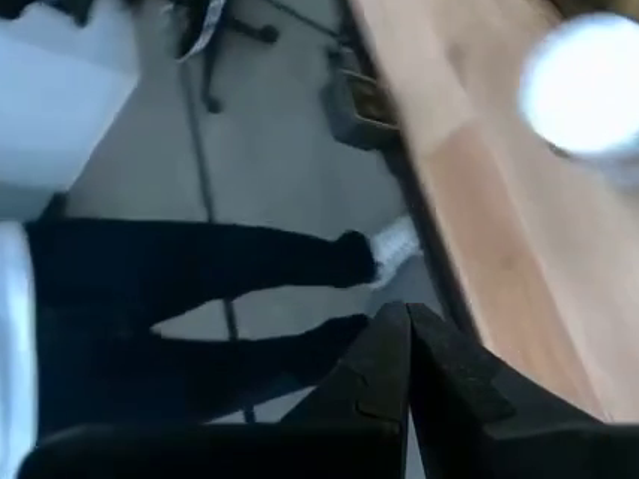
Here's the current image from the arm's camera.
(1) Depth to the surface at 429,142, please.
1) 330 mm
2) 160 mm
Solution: 1)
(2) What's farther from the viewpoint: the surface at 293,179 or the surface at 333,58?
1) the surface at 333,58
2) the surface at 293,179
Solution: 2)
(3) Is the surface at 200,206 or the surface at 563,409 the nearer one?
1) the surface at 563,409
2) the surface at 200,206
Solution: 1)
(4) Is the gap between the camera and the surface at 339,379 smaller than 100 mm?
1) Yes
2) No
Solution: 1)
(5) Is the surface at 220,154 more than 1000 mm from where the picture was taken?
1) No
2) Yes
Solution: 2)
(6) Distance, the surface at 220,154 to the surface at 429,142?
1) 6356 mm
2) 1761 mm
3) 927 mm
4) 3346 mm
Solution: 2)
